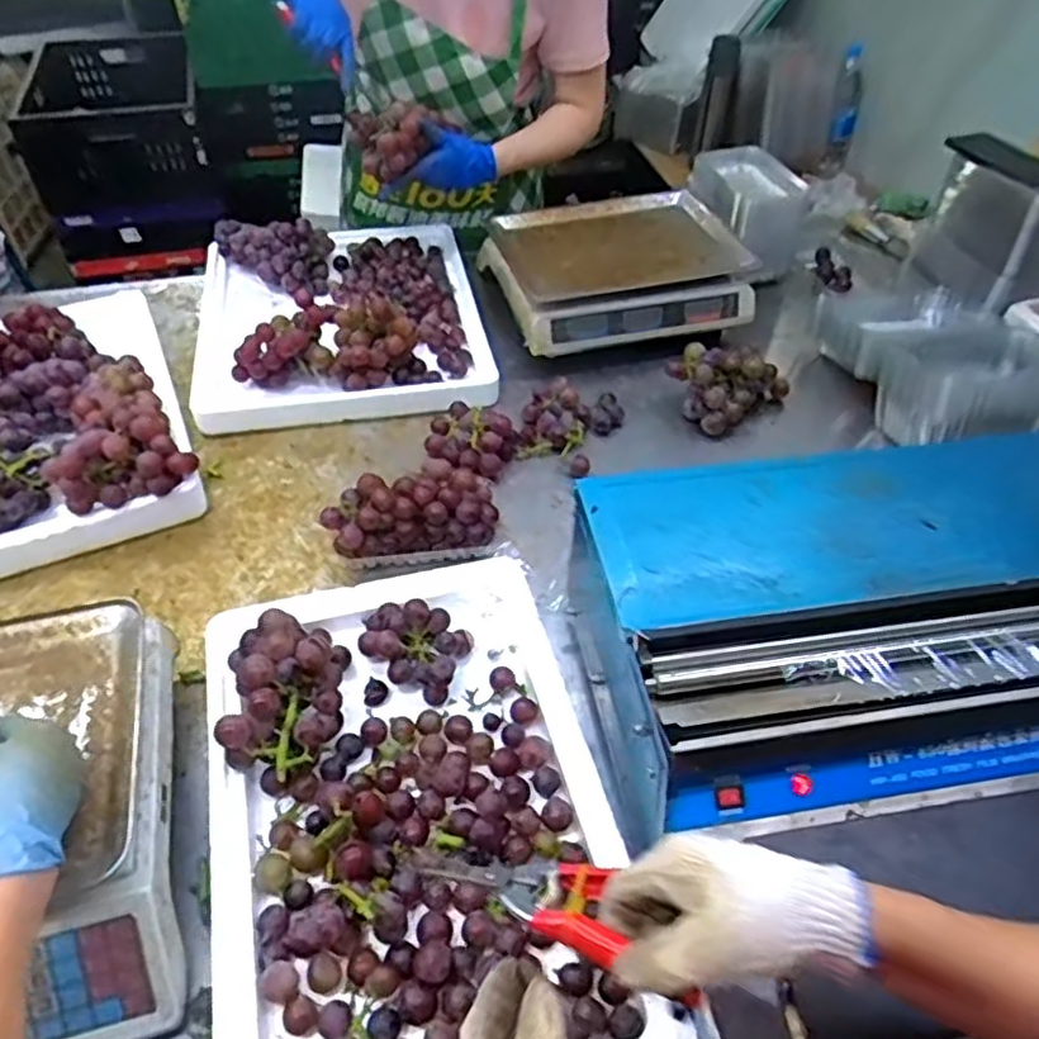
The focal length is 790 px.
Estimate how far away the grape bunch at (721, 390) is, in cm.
102.5
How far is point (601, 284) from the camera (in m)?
1.14
